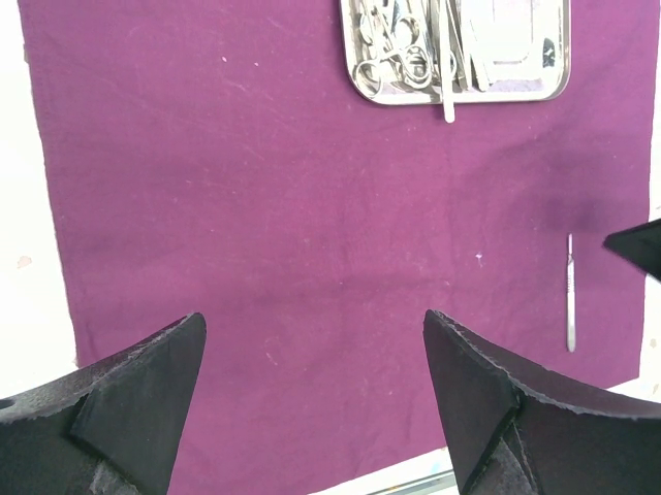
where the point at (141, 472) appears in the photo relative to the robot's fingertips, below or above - below
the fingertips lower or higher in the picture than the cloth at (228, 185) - lower
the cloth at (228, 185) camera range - 29.4 centimeters
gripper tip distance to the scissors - 27.3 centimeters
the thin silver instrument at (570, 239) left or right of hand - right
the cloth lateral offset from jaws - left by 7.0 centimeters
